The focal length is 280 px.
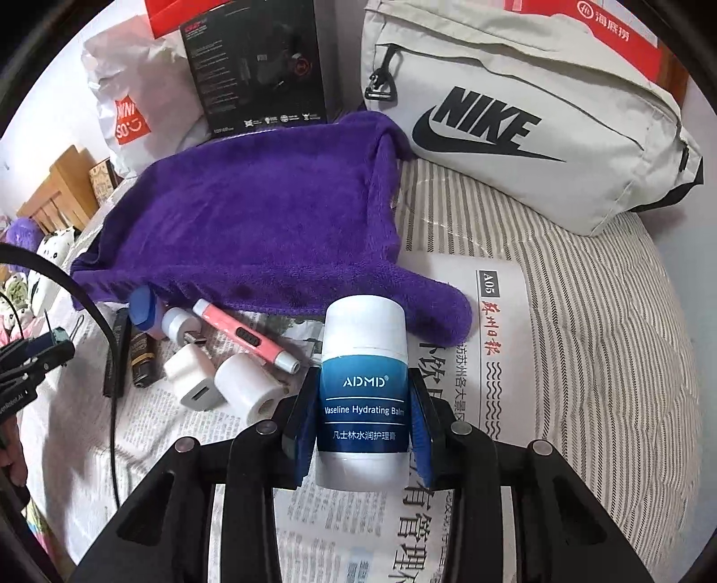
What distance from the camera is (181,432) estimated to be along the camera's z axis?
131mm

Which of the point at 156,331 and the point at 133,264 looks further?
the point at 133,264

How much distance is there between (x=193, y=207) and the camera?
0.790 feet

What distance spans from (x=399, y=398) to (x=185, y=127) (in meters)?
0.50

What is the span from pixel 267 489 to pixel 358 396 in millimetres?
44

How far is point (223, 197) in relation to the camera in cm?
24.4

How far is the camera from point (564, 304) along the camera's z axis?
0.17 metres

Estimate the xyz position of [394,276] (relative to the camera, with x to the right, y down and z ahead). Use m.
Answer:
(0.015, -0.014, 0.135)

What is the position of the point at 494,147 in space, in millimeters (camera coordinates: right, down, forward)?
(115, -139, 193)

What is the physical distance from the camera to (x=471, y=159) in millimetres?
217

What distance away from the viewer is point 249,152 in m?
0.27

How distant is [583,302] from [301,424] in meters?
0.21

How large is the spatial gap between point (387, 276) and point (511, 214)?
165mm

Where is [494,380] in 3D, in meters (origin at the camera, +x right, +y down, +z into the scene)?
(0.073, 0.042, 0.138)

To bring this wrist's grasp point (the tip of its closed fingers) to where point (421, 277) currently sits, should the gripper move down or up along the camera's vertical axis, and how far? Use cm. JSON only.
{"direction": "up", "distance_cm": 5.0}

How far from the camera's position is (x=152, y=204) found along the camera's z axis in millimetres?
261

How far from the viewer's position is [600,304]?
16.4cm

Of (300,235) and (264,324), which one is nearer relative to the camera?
(264,324)

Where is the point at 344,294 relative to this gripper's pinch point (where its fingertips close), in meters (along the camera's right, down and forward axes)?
(-0.012, -0.042, 0.018)

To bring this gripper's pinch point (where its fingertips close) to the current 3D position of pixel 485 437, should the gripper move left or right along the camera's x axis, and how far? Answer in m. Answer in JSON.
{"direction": "right", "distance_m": 0.033}

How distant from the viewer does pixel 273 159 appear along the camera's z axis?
10.55 inches

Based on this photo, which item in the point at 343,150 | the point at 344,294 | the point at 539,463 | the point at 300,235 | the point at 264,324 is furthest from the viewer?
the point at 343,150

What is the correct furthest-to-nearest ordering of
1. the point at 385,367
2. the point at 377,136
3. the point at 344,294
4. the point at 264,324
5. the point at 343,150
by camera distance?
1. the point at 343,150
2. the point at 377,136
3. the point at 264,324
4. the point at 344,294
5. the point at 385,367

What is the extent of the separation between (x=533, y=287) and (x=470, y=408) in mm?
104

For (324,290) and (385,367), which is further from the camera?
(324,290)

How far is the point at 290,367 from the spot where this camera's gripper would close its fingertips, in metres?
0.04

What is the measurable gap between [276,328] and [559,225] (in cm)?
26.6
